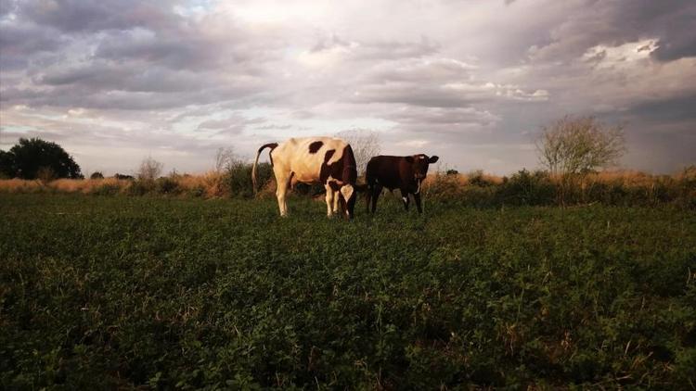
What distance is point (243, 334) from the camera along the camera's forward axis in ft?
15.0

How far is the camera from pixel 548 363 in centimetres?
423

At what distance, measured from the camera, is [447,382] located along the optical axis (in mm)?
3889

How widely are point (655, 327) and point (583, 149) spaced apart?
546 inches

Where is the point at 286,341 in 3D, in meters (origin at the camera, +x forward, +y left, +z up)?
(4.26, 0.54, -1.29)

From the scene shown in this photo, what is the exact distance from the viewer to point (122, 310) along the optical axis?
5297 mm

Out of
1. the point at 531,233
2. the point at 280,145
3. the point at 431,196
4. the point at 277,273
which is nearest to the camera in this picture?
the point at 277,273

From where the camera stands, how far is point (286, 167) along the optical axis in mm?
14719

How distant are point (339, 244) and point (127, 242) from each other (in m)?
3.83

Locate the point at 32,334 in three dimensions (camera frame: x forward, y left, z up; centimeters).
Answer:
(450, 293, -129)

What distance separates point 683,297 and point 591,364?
2.13 meters

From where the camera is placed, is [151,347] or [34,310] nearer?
[151,347]

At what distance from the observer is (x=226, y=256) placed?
7488 millimetres

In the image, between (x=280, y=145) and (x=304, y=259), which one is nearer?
(x=304, y=259)

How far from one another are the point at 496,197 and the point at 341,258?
11.8 m

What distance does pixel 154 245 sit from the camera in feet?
27.7

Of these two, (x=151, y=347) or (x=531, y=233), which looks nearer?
(x=151, y=347)

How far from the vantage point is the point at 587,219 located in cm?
1180

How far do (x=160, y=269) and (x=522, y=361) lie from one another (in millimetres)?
5040

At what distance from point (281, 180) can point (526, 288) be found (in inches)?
394

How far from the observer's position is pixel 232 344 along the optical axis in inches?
165

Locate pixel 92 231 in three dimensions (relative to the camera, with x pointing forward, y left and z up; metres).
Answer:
(9.91, 5.24, -0.73)

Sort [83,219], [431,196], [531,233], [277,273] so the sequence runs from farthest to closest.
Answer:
[431,196], [83,219], [531,233], [277,273]
